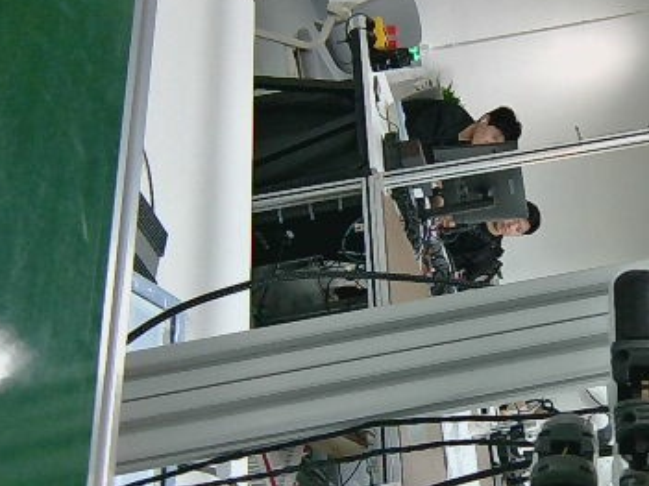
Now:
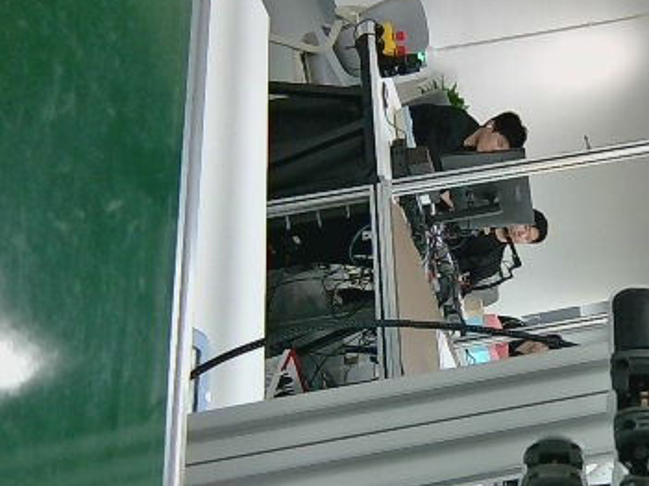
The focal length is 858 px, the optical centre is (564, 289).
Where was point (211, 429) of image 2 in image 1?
[171, 362]
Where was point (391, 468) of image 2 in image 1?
[351, 397]
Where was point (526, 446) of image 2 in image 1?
[487, 374]
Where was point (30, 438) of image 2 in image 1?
out of view
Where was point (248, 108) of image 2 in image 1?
[233, 88]
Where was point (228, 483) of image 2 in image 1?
[187, 413]
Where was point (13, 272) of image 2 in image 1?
out of view
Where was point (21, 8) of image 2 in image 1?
out of view
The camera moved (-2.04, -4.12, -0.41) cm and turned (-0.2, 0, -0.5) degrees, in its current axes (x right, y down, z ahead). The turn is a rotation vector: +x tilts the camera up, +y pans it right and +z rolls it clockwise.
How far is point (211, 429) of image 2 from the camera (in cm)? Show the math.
Match in image 1: (171, 362)
Lens distortion: small
Without the rotation = (171, 362) rotated by (0.2, 0, 0.5) degrees = (171, 356)
Parallax in y = 356 - 429 = -73 px
Pixels from centre = 356 - 289 = 67 px
Depth = (focal length * move down - pixels from centre * move ahead) / parallax = (858 * (-4.12) - 67 * (-0.41)) / (-73) = (-3534.96 - (-27.47)) / (-73) = -3507.49 / (-73) = 48.0 cm
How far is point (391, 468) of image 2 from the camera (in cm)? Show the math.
Match in image 1: (351, 397)
Lens distortion: small
Without the rotation = (351, 397) rotated by (0.2, 0, 0.5) degrees = (350, 392)
Parallax in y = 392 - 468 = -76 px
Pixels from centre = 392 - 289 = 103 px
Depth = (focal length * move down - pixels from centre * move ahead) / parallax = (858 * (-4.12) - 103 * (-0.41)) / (-76) = (-3534.96 - (-42.23)) / (-76) = -3492.73 / (-76) = 46.0 cm
